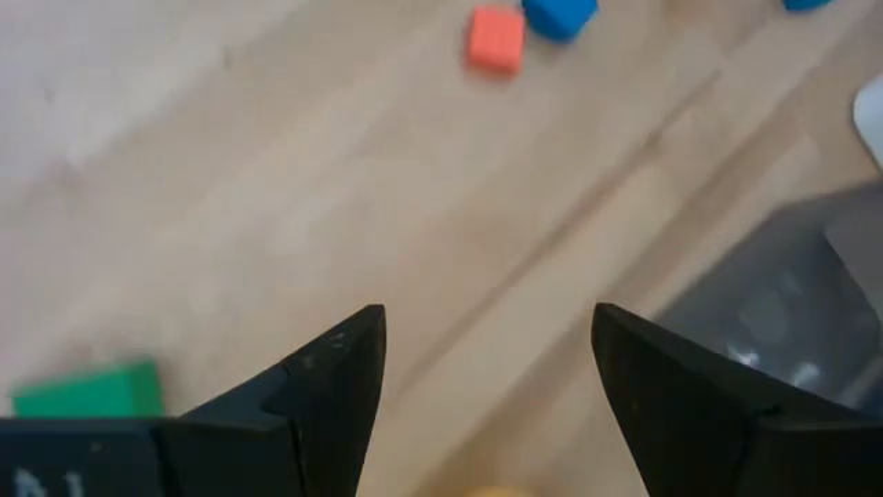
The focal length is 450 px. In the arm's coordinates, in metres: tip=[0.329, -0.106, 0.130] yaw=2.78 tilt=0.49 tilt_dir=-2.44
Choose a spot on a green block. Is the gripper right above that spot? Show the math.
Green block: pixel (83, 391)
Spot straight below the gripper: (403, 308)
Error right in the picture ≈ -0.136 m
Error up in the picture ≈ -0.032 m
Picture right, in the arm's axes = (cos(yaw), sin(yaw)) = (cos(2.78), sin(2.78)) = (-0.935, 0.354)
Picture up, in the arm's axes = (-sin(yaw), cos(yaw)) = (-0.354, -0.935)
Move = error right × picture right + error up × picture up = -0.136 × (-0.935, 0.354) + (-0.032) × (-0.354, -0.935) = (0.138, -0.018) m
Target = tip + move = (0.329, -0.106) + (0.138, -0.018) = (0.467, -0.124) m
Distance to move = √(0.138² + (-0.018)²) = 0.139 m
Lined up (within 0.02 m)? 0.139 ≥ 0.02, so no
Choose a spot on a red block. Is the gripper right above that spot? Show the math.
Red block: pixel (495, 40)
Spot straight below the gripper: (403, 308)
Error right in the picture ≈ 0.047 m
Error up in the picture ≈ 0.143 m
Picture right, in the arm's axes = (cos(yaw), sin(yaw)) = (cos(2.78), sin(2.78)) = (-0.935, 0.354)
Picture up, in the arm's axes = (-sin(yaw), cos(yaw)) = (-0.354, -0.935)
Move = error right × picture right + error up × picture up = 0.047 × (-0.935, 0.354) + 0.143 × (-0.354, -0.935) = (-0.095, -0.117) m
Target = tip + move = (0.329, -0.106) + (-0.095, -0.117) = (0.234, -0.223) m
Distance to move = √((-0.095)² + (-0.117)²) = 0.151 m
Lined up (within 0.02 m)? 0.151 ≥ 0.02, so no
